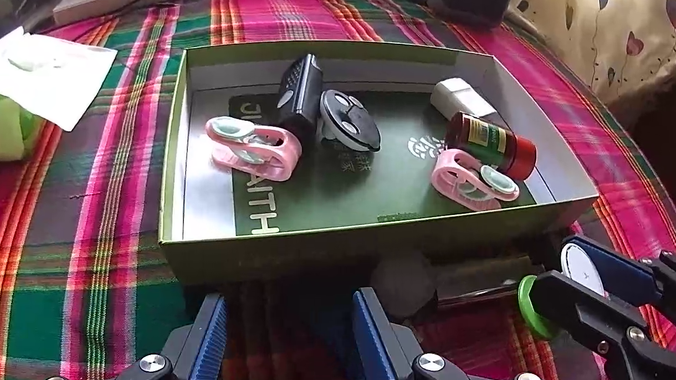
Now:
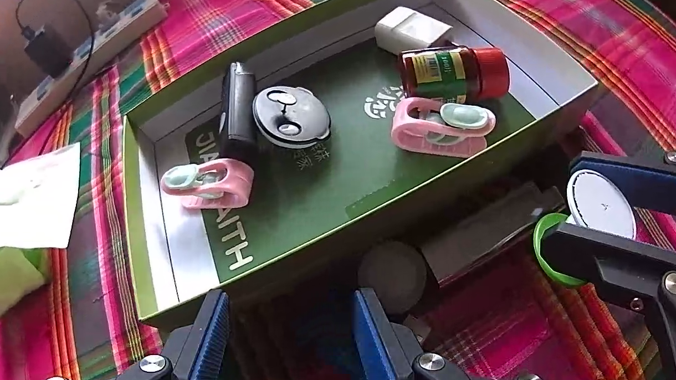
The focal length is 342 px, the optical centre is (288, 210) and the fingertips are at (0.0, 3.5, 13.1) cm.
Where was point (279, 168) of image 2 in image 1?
[318, 162]
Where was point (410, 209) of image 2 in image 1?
[432, 235]
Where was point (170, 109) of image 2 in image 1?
[229, 66]
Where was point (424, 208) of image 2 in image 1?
[442, 239]
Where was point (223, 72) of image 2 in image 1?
[295, 57]
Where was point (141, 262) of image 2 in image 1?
[169, 185]
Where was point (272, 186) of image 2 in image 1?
[309, 175]
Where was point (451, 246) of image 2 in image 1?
[454, 279]
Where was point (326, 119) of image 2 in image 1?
[378, 136]
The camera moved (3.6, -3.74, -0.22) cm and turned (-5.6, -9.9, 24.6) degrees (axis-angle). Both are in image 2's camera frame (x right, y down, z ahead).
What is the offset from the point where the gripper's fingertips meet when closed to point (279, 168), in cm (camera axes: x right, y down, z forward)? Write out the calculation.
Match in image 1: (318, 162)
Lens distortion: small
Without the rotation = (318, 162) rotated by (5.6, 9.9, -24.6) degrees = (347, 105)
Parallax in x = 347 - 279 = 68 px
Pixels from centre = 347 - 288 = 59 px
Depth = (focal length * move right - pixels from centre * move ahead) / parallax = (342 * 3.6 - 59 * (-0.22)) / 68 = (1231.2 - (-12.98)) / 68 = 1244.18 / 68 = 18.3 cm
Right of the camera = (x - centre x) * depth / focal length = (279 - 288) * 18.3 / 342 = -0.5 cm
Down from the camera = (y - centre y) * depth / focal length = (168 - 210) * 18.3 / 342 = -2.2 cm
Offset = (right, down, depth) - fingertips = (-0.5, -2.2, 18.3) - (0.0, 3.5, 13.1) = (-0.5, -5.7, 5.2) cm
Is that point where the fingertips would close? no
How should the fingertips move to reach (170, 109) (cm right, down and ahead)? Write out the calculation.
Match in image 1: (229, 66)
Lens distortion: small
Without the rotation = (229, 66) rotated by (5.6, 9.9, -24.6) degrees = (224, 57)
Parallax in x = 224 - 170 = 54 px
Pixels from centre = 224 - 288 = -64 px
Depth = (focal length * move right - pixels from centre * move ahead) / parallax = (342 * 3.6 - (-64) * (-0.22)) / 54 = (1231.2 - 14.08) / 54 = 1217.12 / 54 = 22.5 cm
Right of the camera ≈ -8.4 cm
Down from the camera ≈ -7.2 cm
Offset = (right, down, depth) - fingertips = (-8.4, -7.2, 22.5) - (0.0, 3.5, 13.1) = (-8.4, -10.7, 9.4) cm
Is that point where the fingertips would close? no
